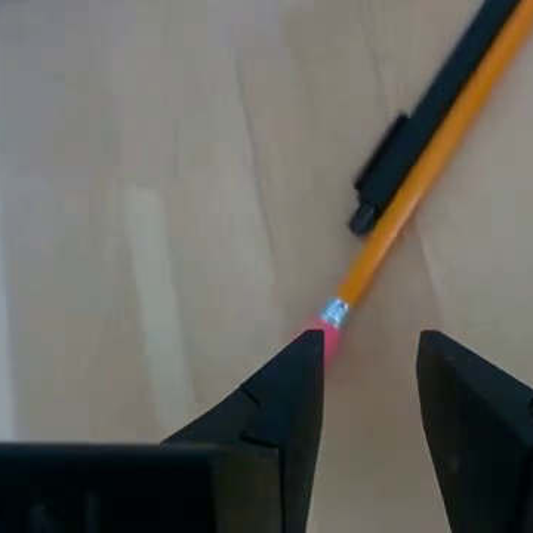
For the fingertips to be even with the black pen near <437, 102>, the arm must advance 6.6 centimetres.
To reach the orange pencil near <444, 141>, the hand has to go right.
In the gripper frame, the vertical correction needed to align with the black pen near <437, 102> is 5.4 centimetres up.
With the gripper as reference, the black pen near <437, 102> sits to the right.
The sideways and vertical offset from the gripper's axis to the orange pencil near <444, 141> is 2.6 centimetres right and 4.2 centimetres up.
